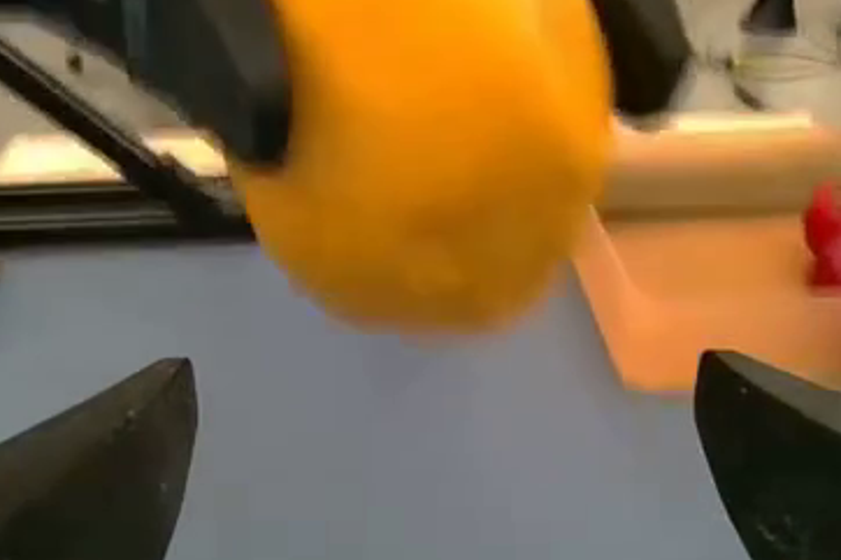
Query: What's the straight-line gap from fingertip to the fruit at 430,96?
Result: Roughly 2 in.
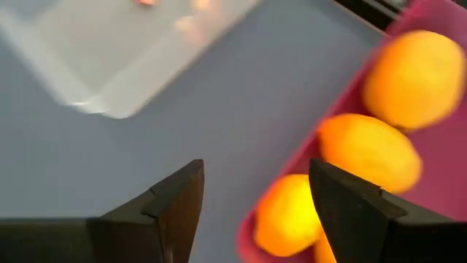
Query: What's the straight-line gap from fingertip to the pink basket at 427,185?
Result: Roughly 8 in.
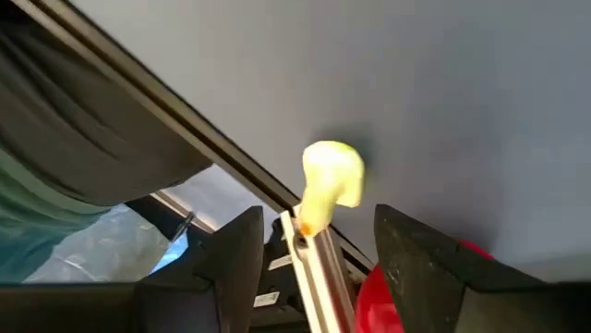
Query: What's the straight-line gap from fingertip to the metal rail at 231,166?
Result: Roughly 2 in.
